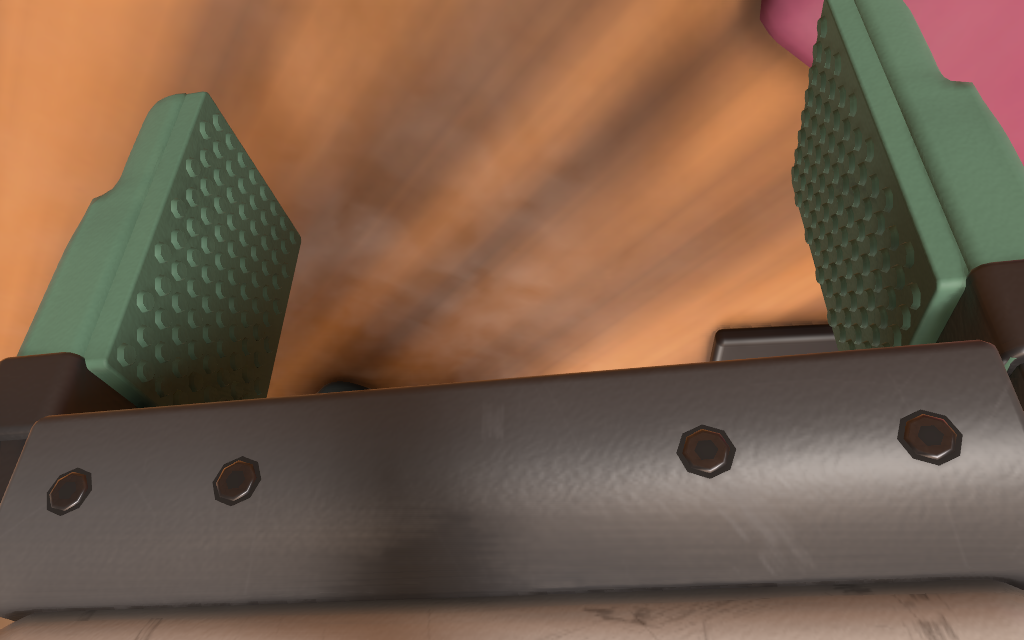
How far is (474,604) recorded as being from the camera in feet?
0.201

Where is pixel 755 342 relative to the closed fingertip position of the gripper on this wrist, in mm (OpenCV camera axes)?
(90, 40, 146)

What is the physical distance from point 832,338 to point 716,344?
0.041m

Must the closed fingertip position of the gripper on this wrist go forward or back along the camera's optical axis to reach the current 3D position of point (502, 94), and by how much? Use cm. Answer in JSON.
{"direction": "forward", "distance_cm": 6.3}

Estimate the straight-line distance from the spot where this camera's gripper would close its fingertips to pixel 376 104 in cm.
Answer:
8.0

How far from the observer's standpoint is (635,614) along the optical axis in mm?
57

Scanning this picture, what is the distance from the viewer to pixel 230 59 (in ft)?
0.600

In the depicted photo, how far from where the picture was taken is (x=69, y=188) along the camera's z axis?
222 millimetres

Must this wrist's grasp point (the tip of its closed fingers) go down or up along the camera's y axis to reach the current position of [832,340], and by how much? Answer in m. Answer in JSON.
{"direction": "down", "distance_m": 0.039}

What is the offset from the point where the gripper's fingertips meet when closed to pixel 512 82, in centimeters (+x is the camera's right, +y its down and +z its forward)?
(-0.1, -2.9, 6.0)

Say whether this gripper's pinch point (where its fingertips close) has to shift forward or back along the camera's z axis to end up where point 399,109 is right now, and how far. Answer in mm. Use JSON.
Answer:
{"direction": "forward", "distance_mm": 68}

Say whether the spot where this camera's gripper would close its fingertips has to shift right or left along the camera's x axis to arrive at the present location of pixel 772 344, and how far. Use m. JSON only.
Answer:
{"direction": "right", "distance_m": 0.096}

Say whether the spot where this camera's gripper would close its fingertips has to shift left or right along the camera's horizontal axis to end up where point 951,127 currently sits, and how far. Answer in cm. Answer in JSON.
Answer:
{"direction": "right", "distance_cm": 5.0}

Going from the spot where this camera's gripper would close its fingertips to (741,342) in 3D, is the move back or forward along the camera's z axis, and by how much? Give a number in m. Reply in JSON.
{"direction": "forward", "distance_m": 0.147}

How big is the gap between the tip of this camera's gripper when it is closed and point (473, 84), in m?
0.068

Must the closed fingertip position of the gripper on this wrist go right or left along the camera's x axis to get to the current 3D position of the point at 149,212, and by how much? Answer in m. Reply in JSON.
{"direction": "left", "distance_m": 0.052}

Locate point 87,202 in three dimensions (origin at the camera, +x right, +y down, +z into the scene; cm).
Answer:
(-13.1, -3.6, 22.7)

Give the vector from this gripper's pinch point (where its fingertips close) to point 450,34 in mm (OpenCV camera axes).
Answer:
(-16, -37, 49)
